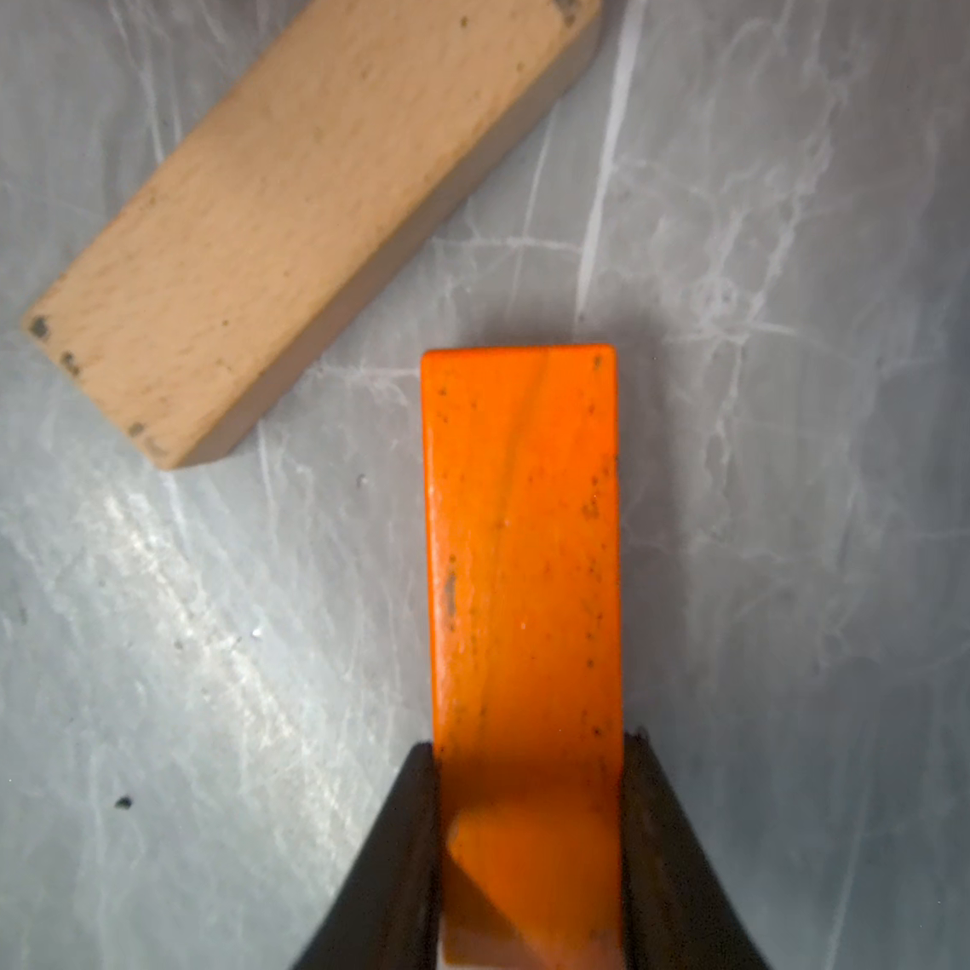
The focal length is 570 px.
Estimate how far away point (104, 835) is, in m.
0.105
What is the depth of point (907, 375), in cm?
10.0
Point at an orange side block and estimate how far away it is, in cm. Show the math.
Pixel: (515, 407)
Edges: (432, 661), (620, 656)
Span in pixels = √((620 − 432)² + (661 − 656)²) = 188 px
True span ≈ 2.9 cm
Distance from the camera = focal length × true span / span in pixels = 570 × 2.9 / 188 = 8.8 cm
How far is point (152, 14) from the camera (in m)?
0.096
